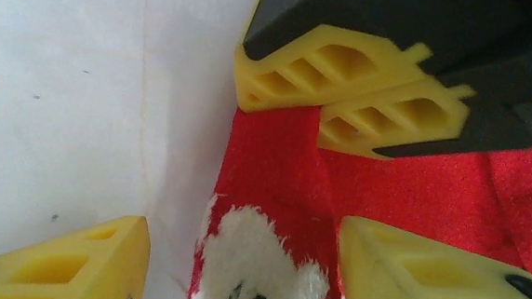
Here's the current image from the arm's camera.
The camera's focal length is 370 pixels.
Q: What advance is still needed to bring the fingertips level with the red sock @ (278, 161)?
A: Around 11 millimeters
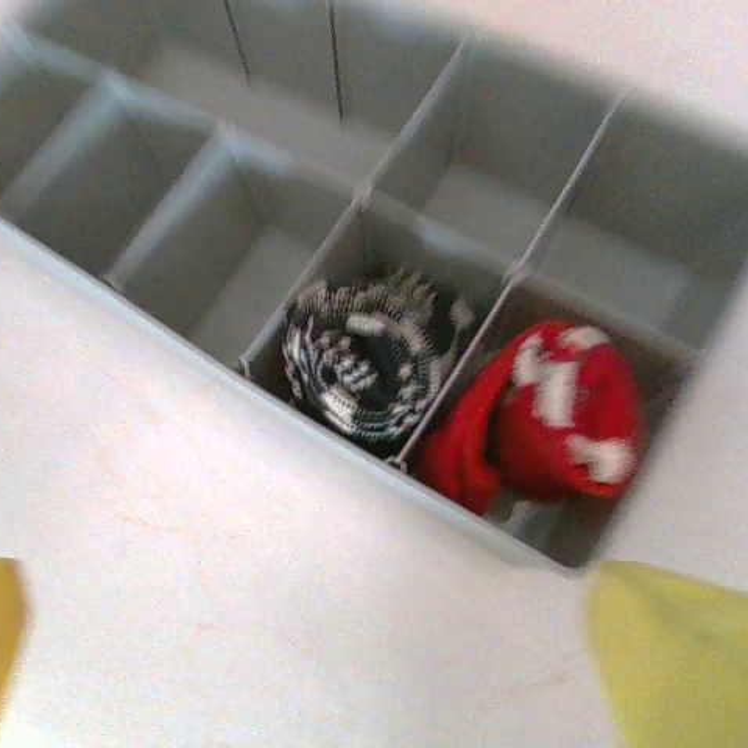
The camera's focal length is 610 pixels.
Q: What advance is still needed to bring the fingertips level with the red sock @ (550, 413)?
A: Around 81 millimeters
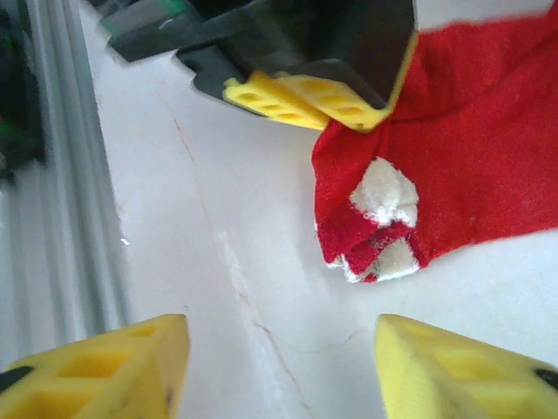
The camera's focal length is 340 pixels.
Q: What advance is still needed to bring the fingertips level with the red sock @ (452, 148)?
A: Around 71 millimeters
